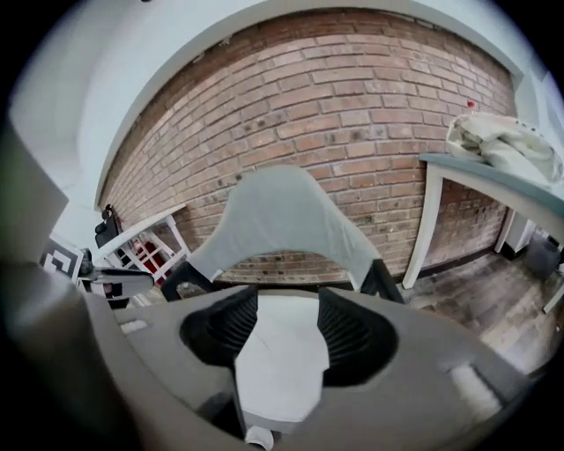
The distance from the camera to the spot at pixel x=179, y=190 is 657 millimetres.
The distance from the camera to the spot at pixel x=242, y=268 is 844 millimetres.
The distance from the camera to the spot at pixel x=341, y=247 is 299 millimetres.
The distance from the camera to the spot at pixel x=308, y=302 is 341 millimetres.
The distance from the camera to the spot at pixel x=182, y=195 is 670 millimetres.
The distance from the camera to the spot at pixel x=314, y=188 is 334 millimetres.
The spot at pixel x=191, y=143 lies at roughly 518 millimetres from the camera.
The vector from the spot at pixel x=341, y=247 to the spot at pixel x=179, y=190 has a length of 875 millimetres.
